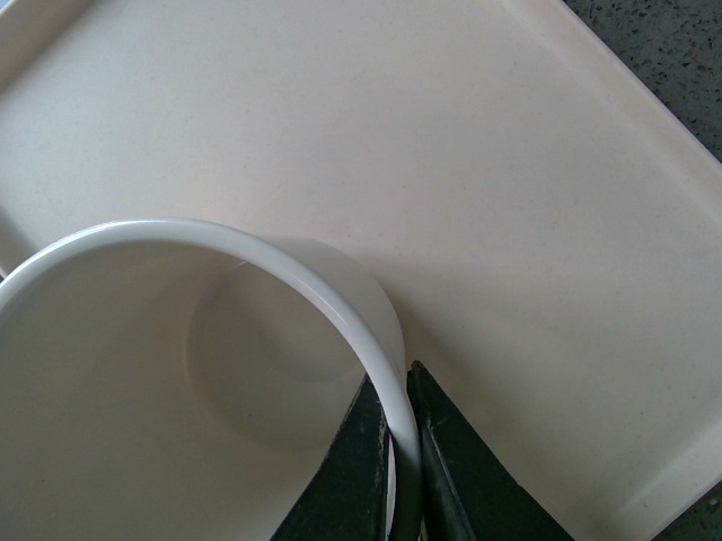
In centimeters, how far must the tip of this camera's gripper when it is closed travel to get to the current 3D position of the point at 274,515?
7.1

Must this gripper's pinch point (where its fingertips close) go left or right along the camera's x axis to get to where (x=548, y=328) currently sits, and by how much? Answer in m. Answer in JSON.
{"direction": "right", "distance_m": 0.062}

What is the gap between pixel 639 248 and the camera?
0.17m

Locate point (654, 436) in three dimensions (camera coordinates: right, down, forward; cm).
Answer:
(10.9, 6.0, 16.5)

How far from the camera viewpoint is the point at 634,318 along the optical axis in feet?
0.55

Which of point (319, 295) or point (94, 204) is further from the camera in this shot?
point (94, 204)

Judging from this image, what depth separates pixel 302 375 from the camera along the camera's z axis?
17.0 cm

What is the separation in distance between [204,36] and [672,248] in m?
0.20

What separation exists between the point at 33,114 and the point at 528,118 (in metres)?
0.20

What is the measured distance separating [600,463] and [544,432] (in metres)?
0.02

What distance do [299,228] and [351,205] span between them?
22mm

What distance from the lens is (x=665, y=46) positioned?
0.17m

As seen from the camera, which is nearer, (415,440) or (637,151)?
(415,440)

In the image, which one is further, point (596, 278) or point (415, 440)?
point (596, 278)

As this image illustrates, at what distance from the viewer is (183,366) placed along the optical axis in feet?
0.54

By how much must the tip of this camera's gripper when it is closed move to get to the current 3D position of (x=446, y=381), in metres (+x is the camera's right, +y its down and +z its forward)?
(0.024, 0.017, 0.068)

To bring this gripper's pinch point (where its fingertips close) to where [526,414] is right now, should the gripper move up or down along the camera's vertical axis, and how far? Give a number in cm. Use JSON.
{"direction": "down", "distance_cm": 2.9}

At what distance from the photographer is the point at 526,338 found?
0.551 ft

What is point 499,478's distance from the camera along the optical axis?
0.07 m

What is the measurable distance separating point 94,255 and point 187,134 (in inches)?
4.35

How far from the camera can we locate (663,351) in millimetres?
166

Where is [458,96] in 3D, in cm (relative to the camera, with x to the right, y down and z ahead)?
(3.7, -6.9, 17.1)

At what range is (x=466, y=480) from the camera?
0.07 metres

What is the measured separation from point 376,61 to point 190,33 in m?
0.07

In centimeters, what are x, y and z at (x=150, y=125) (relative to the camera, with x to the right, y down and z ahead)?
(-8.3, -5.9, 17.6)
